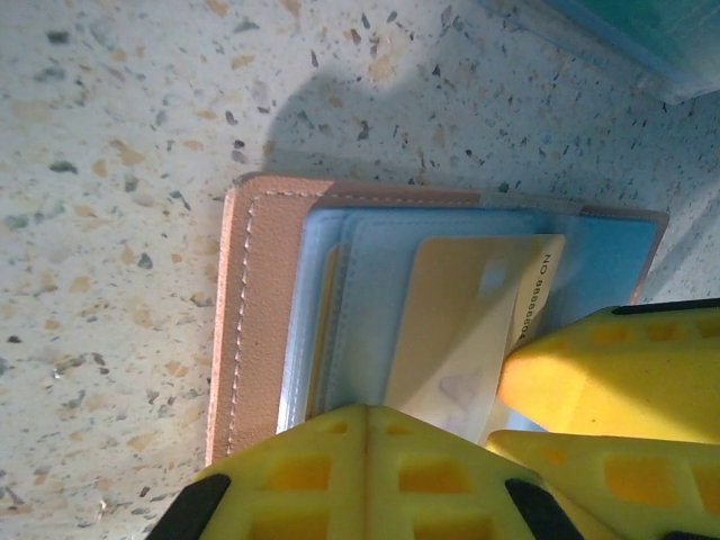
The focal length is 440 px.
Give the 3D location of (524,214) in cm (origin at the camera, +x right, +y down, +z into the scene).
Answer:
(3.9, -1.3, 10.4)

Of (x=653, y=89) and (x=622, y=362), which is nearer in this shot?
(x=622, y=362)

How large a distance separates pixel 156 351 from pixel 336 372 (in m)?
0.033

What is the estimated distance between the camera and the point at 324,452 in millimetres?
71

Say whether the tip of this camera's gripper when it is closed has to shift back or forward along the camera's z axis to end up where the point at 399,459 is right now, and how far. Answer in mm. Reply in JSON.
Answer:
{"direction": "back", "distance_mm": 23}

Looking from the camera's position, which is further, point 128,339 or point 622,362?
point 622,362

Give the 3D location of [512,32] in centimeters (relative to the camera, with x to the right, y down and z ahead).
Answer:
(3.3, -5.2, 9.4)

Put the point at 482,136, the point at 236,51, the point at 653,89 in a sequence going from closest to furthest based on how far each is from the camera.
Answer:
the point at 236,51 → the point at 482,136 → the point at 653,89

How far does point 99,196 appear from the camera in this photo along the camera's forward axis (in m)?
0.062

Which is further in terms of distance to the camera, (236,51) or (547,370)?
(547,370)

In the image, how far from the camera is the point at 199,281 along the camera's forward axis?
74mm

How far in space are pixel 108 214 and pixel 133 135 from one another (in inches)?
0.47

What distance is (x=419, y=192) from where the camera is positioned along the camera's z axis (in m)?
0.090

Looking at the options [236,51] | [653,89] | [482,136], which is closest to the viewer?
[236,51]

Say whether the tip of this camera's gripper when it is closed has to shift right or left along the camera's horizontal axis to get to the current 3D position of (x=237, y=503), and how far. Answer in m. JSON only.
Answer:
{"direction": "left", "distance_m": 0.018}

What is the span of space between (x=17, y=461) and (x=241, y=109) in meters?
0.065

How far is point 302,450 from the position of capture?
72mm

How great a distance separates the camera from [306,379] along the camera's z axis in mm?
83

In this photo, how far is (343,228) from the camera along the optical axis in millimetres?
75

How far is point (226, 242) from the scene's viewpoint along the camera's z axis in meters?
0.070

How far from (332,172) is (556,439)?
0.068 meters

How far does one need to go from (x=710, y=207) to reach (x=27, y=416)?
0.823 ft

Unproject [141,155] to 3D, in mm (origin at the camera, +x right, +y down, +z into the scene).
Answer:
(-32, -16, 63)

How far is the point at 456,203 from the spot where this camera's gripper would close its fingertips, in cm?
5.3

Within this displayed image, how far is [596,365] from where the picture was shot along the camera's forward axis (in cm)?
10.9

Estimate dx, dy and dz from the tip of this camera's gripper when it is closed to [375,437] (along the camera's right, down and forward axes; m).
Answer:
(0.001, -0.005, -0.018)
